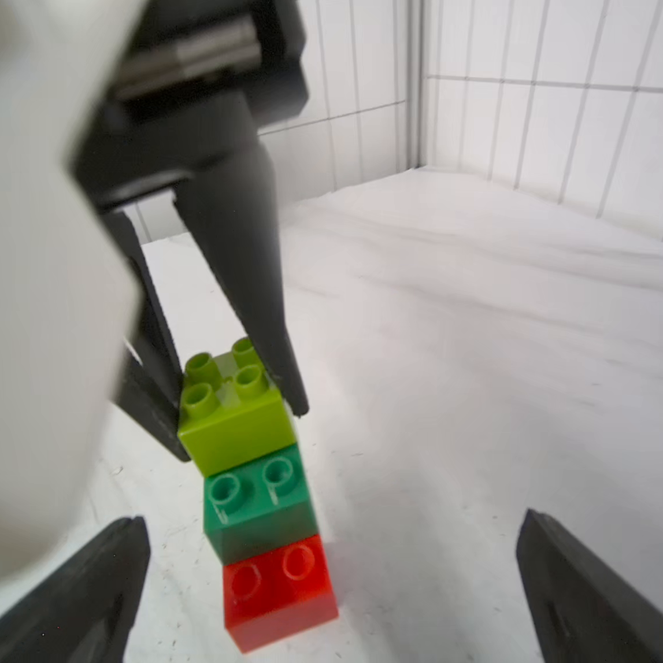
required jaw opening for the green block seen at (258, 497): 3.3 centimetres
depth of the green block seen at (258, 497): 12.2 centimetres
